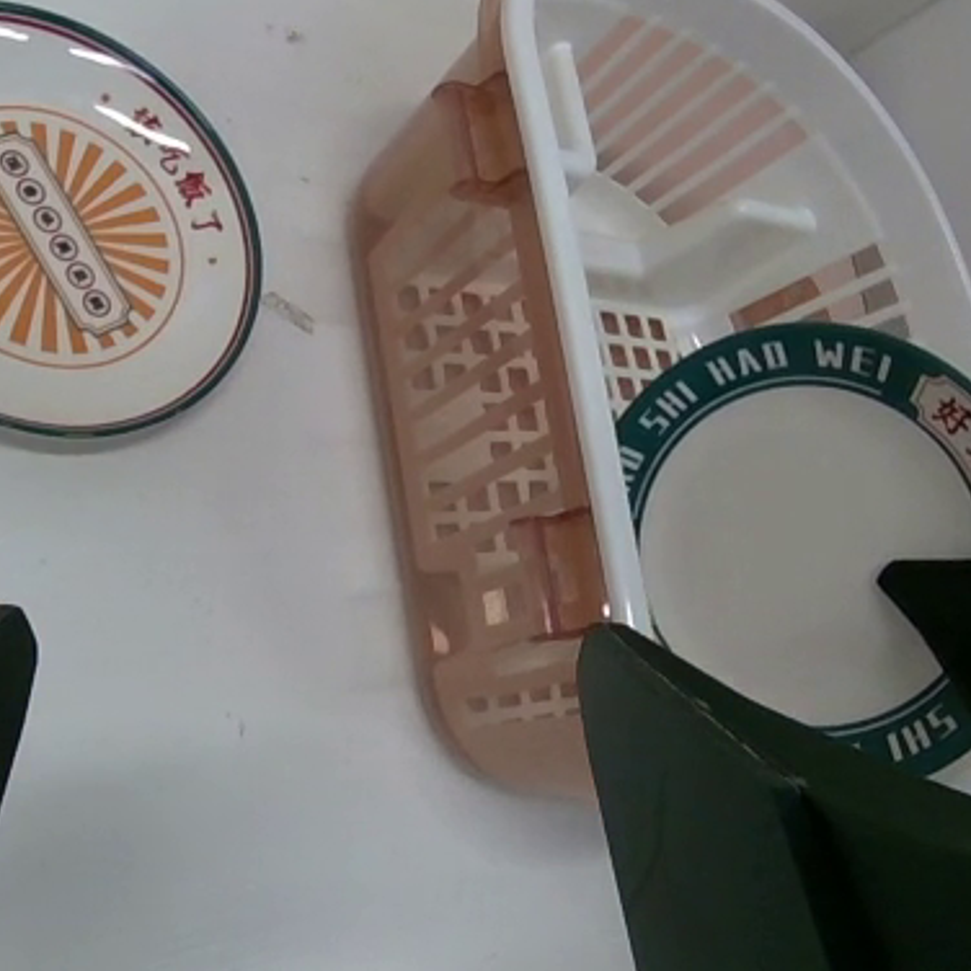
L/R of the teal-rimmed plate seen at x=796, y=458 w.r.t. gripper = right
measured depth of the teal-rimmed plate seen at x=796, y=458 = 41.5 centimeters
